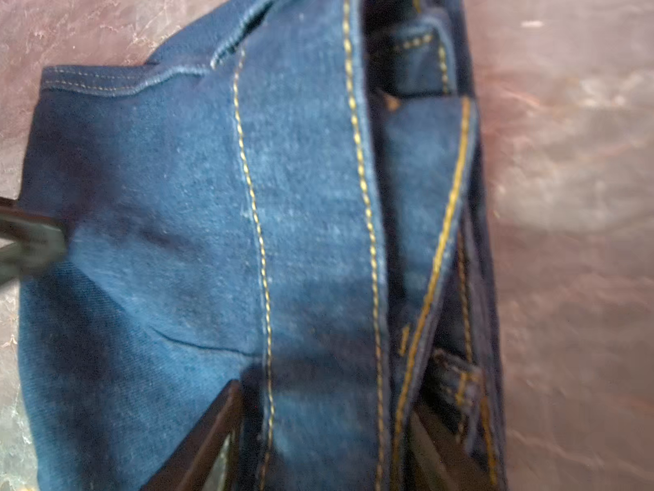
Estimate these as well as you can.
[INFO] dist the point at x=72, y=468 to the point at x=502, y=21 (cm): 25.2
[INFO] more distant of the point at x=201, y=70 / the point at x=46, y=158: point at x=46, y=158
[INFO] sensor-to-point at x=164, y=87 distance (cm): 10.8
